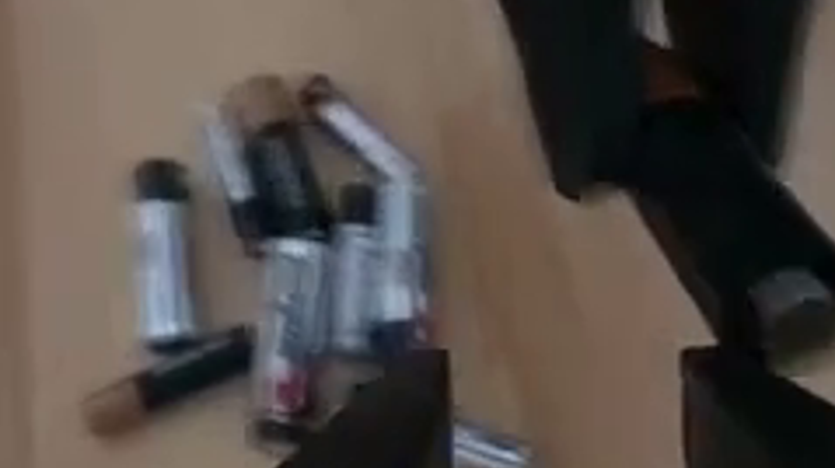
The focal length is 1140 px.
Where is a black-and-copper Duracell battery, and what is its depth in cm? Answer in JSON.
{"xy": [211, 364], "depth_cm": 26.1}
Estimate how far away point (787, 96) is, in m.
0.125
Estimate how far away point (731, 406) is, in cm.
9.1
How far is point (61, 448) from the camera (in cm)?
26.2
